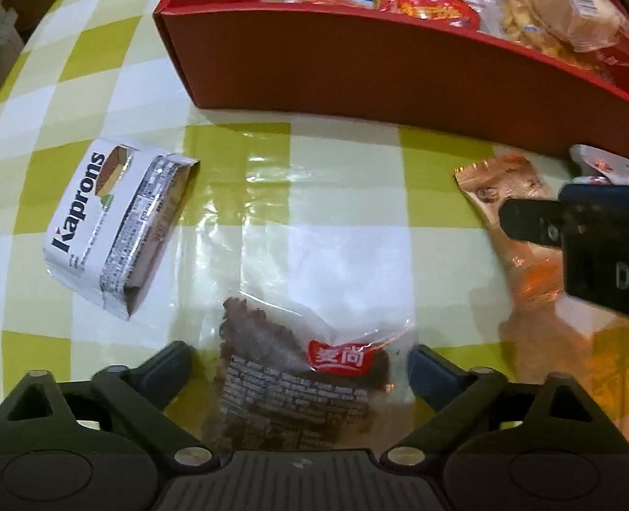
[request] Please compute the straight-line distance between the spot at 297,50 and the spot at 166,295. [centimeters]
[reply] 12 centimeters
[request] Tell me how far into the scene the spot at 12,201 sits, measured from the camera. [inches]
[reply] 6 inches
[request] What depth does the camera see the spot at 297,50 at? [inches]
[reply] 5 inches
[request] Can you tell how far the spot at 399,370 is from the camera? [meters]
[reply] 0.15 meters
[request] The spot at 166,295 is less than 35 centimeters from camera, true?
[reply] yep
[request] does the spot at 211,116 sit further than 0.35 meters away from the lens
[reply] nope
